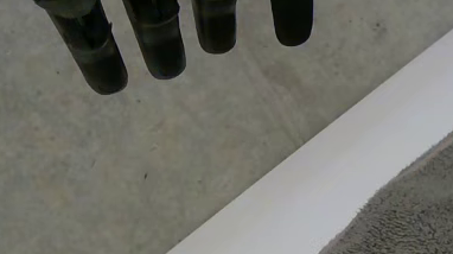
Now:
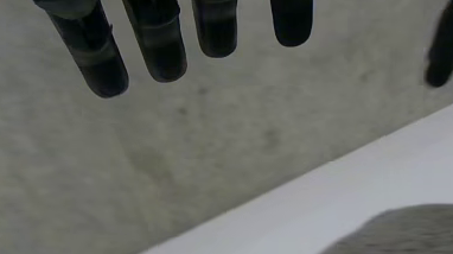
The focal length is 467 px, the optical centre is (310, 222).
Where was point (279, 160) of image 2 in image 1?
[389, 49]
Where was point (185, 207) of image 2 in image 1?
[316, 108]
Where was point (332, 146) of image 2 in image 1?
[436, 25]
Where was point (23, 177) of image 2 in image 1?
[185, 105]
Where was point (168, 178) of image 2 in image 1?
[298, 84]
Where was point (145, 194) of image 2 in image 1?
[281, 102]
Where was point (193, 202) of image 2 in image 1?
[322, 102]
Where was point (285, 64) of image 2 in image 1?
out of view
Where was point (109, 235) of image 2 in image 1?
[261, 144]
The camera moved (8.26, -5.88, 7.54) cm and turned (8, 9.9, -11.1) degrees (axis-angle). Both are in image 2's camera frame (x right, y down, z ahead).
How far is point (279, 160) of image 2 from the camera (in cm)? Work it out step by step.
In image 1: (389, 49)
Lens distortion: small
Corrected for the turn = (389, 49) rotated by (-8, -9.9, 11.1) degrees = (330, 132)
Parallax in x = 330 - 279 = 51 px
Pixels from centre = 330 - 310 = 20 px
Depth = (focal length * move right - pixels from centre * move ahead) / parallax = (467 * 8.26 - 20 * 7.54) / 51 = (3857.42 - 150.8) / 51 = 3706.62 / 51 = 72.7 cm
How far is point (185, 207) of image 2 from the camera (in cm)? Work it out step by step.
In image 1: (316, 108)
Lens distortion: small
Corrected for the turn = (316, 108) rotated by (-8, -9.9, 11.1) degrees = (251, 170)
Parallax in x = 251 - 185 = 66 px
Pixels from centre = 251 - 310 = -59 px
Depth = (focal length * move right - pixels from centre * move ahead) / parallax = (467 * 8.26 - (-59) * 7.54) / 66 = (3857.42 - (-444.86)) / 66 = 4302.28 / 66 = 65.2 cm
